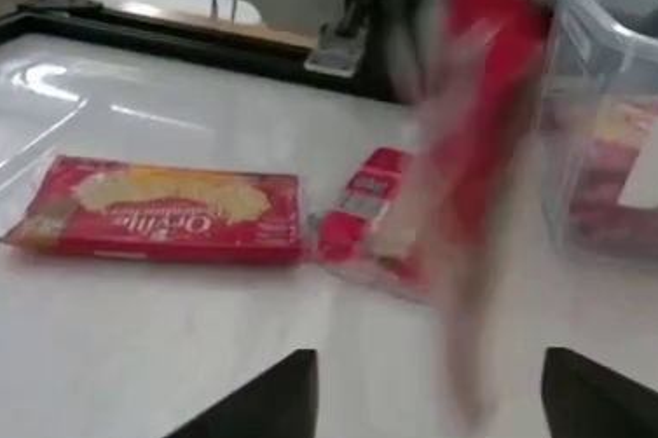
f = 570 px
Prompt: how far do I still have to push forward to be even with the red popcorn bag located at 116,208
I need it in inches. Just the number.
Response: 9

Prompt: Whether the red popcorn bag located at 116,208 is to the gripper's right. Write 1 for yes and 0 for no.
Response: 0

